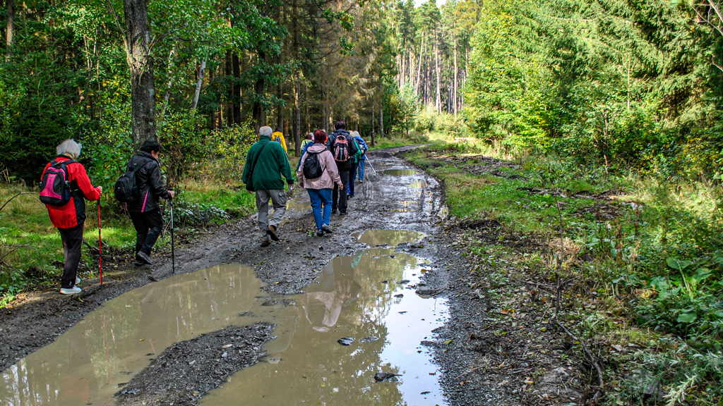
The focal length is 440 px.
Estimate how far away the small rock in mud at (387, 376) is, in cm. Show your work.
Opposite edges: (375, 380), (402, 374)
Actual size ~ 24.3 cm
Size in pixels = sqrt((402 - 375)**2 + (380 - 374)**2) = 28 px
Depth = focal length * actual size / size in pixels = 440 * 24.3 / 28 = 381.9 cm
